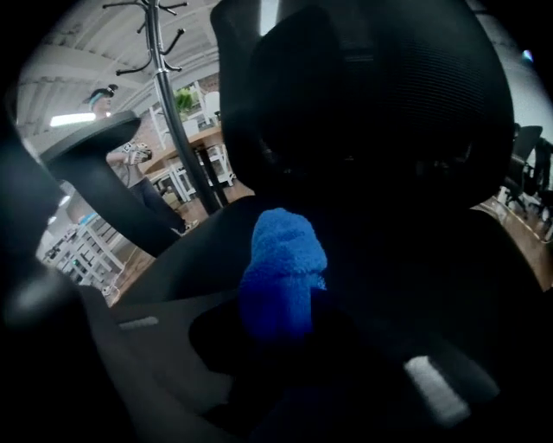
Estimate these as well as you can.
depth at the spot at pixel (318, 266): 0.076 meters.
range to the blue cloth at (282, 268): 0.069 meters.
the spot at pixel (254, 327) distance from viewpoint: 0.063 meters.
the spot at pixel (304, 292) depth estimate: 0.068 meters.
